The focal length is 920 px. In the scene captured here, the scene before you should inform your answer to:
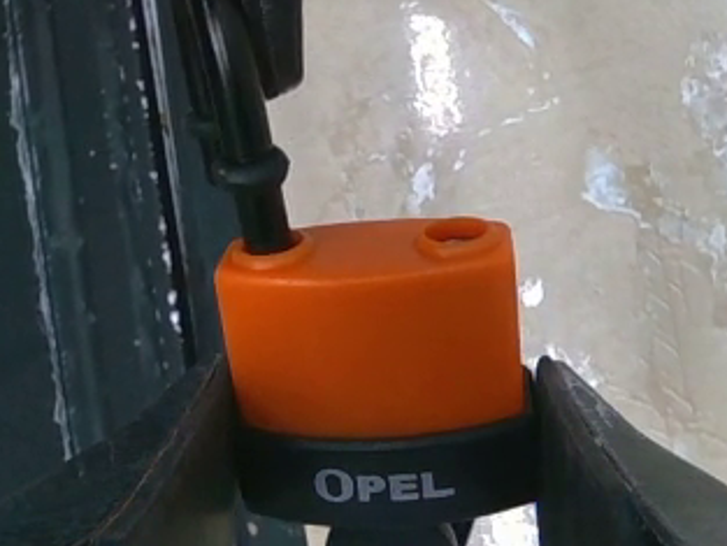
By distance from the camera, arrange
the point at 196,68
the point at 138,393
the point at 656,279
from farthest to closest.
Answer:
the point at 138,393
the point at 656,279
the point at 196,68

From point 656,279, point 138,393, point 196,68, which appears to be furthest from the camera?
point 138,393

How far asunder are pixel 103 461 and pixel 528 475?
0.062m

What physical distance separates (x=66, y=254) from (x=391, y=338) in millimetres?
310

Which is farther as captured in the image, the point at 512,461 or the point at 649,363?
the point at 649,363

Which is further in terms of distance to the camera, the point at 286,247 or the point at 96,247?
the point at 96,247

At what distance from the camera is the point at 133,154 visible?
394mm

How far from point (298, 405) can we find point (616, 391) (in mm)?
222

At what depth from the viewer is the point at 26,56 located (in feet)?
1.348

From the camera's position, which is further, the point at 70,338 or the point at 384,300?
the point at 70,338

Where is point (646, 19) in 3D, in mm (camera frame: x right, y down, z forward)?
(101, -91, 322)

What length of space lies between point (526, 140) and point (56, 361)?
22.3 centimetres

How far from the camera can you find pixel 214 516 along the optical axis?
0.113 m

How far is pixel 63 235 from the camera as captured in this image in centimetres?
40.4

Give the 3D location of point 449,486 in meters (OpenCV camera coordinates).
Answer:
(0.012, 0.031, 0.131)

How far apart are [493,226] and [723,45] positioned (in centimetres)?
22.6

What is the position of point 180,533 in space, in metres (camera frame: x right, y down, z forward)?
(-0.019, 0.027, 0.097)

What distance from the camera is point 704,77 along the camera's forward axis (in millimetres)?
315

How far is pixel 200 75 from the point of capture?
122 mm

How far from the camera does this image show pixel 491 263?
12.3cm

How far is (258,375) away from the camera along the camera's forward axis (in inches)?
5.12

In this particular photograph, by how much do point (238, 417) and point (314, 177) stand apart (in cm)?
24.2

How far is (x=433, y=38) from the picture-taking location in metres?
0.350
